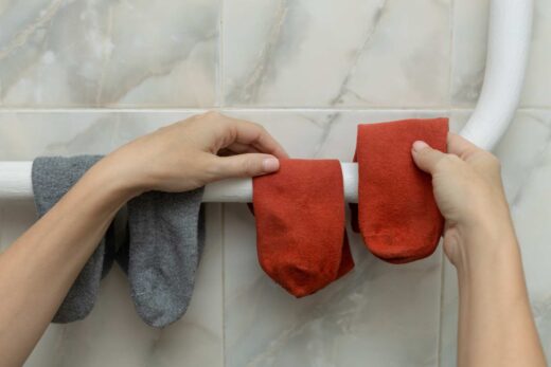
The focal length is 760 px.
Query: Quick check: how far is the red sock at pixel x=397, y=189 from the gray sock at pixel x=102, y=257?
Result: 27.2 centimeters.
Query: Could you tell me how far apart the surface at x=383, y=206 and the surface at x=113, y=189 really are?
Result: 23.1 centimeters.
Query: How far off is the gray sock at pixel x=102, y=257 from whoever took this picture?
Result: 69.1 centimeters.
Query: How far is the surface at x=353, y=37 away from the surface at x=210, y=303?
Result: 29.7 centimeters.
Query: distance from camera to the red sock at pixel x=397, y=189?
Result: 65.9 centimeters.
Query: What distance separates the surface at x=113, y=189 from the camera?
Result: 64.7 centimeters.
